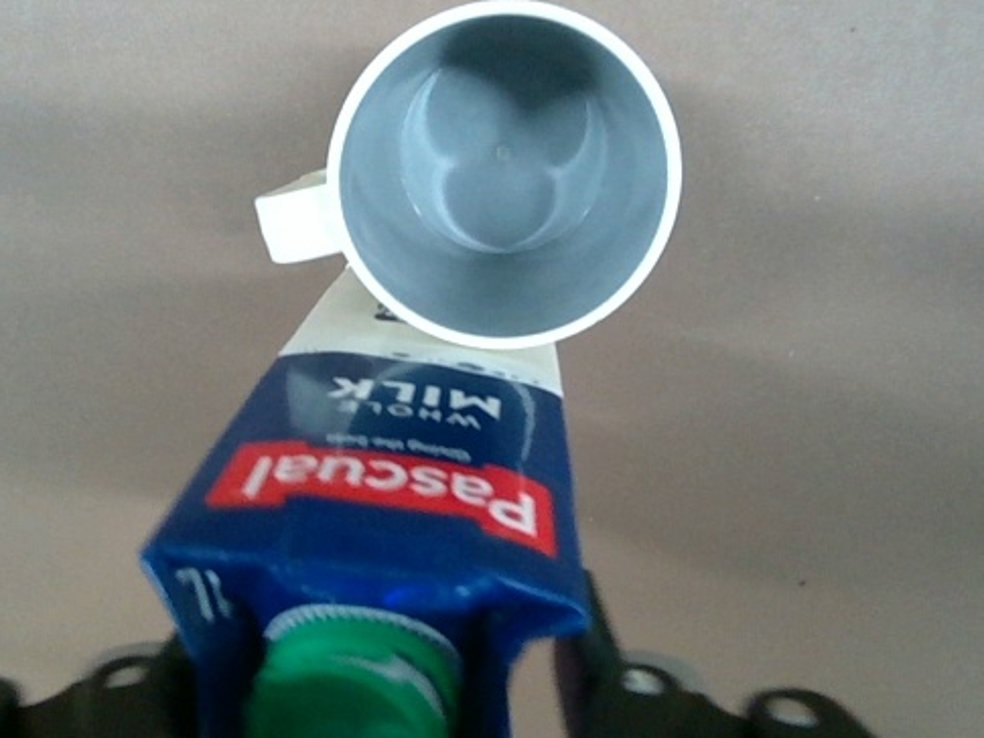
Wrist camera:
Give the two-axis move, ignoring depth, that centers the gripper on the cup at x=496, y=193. 25 mm right, 102 mm up
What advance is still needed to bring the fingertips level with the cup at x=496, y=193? Around 125 mm
